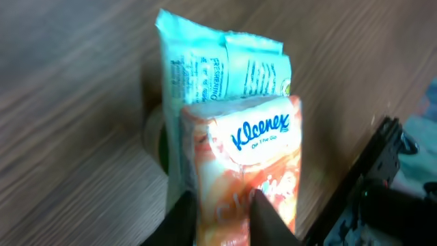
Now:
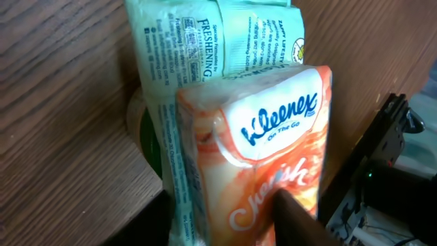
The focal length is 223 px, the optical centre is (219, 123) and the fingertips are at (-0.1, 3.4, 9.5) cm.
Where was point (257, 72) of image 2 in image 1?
[246, 97]
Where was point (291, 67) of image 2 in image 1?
[273, 95]
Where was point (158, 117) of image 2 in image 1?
[173, 126]
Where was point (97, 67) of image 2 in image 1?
[124, 88]
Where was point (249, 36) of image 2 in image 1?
[247, 73]
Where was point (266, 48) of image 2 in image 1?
[260, 83]
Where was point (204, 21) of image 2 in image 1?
[215, 59]
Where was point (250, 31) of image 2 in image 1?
[248, 69]
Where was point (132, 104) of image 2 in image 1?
[150, 121]
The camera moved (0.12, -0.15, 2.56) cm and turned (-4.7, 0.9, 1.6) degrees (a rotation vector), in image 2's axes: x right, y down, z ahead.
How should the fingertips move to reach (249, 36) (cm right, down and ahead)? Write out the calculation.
In image 1: (247, 73)
Lens distortion: small
With the camera's turn undone = (247, 73) rotated by (4.7, -0.9, -1.6) degrees = (242, 53)
Disparity in y = 53 − 36 = 17 px
Pixels from centre = 53 − 123 = -70 px
Depth = (focal length × move down − pixels from centre × move ahead) / disparity = (223 × (-0.15) − (-70) × 2.56) / 17 = (-33.45 − (-179.2)) / 17 = 145.75 / 17 = 8.6 cm
Right of the camera = (x − centre x) × depth / focal length = (249 − 219) × 8.6 / 223 = 1.2 cm
Down from the camera = (y − centre y) × depth / focal length = (36 − 123) × 8.6 / 223 = -3.4 cm
From the fingertips = (right, down, depth) − fingertips = (1.2, -3.4, 8.6) − (-0.1, 3.4, 9.5) = (1.3, -6.8, -0.9) cm
If I closed now, would that point be between the fingertips? no
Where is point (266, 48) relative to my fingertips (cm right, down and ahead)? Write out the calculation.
In image 1: (260, 83)
Lens distortion: small
With the camera's turn undone = (260, 83) rotated by (4.7, -0.9, -1.6) degrees = (256, 63)
Disparity in y = 63 − 48 = 15 px
Pixels from centre = 63 − 123 = -60 px
Depth = (focal length × move down − pixels from centre × move ahead) / disparity = (223 × (-0.15) − (-60) × 2.56) / 15 = (-33.45 − (-153.6)) / 15 = 120.15 / 15 = 8.0 cm
Right of the camera = (x − centre x) × depth / focal length = (266 − 219) × 8.0 / 223 = 1.7 cm
Down from the camera = (y − centre y) × depth / focal length = (48 − 123) × 8.0 / 223 = -2.7 cm
From the fingertips = (right, down, depth) − fingertips = (1.7, -2.7, 8.0) − (-0.1, 3.4, 9.5) = (1.8, -6.1, -1.5) cm
If I closed now, would that point be between the fingertips? no
